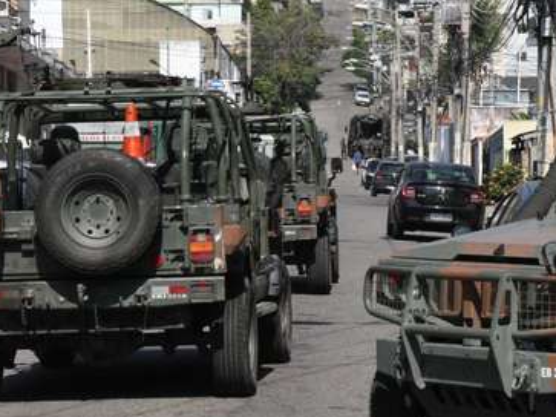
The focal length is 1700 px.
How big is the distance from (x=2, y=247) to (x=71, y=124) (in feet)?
6.81

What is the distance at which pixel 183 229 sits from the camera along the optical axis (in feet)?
41.1

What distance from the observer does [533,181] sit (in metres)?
11.3

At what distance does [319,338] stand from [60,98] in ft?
15.9

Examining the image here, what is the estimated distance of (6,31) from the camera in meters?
51.8

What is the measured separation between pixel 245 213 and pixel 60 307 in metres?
1.82

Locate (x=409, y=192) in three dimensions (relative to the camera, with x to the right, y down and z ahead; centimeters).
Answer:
(271, -33, 3491)

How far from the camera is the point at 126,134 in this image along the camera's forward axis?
46.8 feet

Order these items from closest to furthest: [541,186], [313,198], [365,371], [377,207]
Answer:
[541,186]
[365,371]
[313,198]
[377,207]

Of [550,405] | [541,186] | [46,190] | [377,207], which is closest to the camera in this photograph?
[550,405]

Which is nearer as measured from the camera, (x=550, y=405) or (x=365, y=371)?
(x=550, y=405)

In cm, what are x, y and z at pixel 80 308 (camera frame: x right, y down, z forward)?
(-143, 73, 1243)

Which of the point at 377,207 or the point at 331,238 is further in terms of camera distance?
the point at 377,207

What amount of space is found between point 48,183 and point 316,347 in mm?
5059

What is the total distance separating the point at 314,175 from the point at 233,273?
37.3 ft

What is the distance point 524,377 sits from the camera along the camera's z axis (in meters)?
7.81

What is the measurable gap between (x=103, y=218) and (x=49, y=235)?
394mm

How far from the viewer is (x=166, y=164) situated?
13.7 metres

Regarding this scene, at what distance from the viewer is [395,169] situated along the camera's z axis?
2490 inches

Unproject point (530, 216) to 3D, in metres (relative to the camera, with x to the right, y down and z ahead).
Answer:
(1.48, 0.05, 9.91)

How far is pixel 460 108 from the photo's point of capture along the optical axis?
67.9m

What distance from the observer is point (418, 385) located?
8309 mm

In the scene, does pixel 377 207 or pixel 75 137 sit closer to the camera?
pixel 75 137
